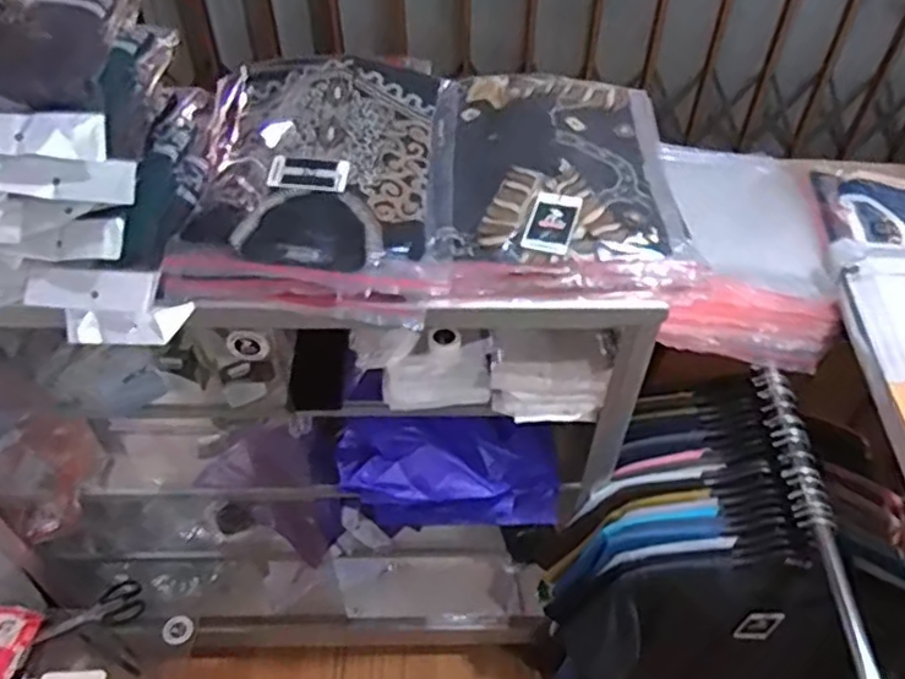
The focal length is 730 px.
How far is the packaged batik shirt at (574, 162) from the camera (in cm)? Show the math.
Edge pixels: (427, 227), (685, 227)
Actual size ≈ 31.5 cm
Apparent size = 685 - 427 = 258 px
Distance = focal length * actual size / apparent size = 730 * 31.5 / 258 = 89.1 cm
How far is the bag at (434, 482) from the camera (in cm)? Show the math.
Edge pixels: (337, 475), (559, 470)
Actual size ≈ 34.2 cm
Apparent size = sqrt((559 - 337)^2 + (475 - 470)^2) = 222 px
Distance = focal length * actual size / apparent size = 730 * 34.2 / 222 = 112.5 cm
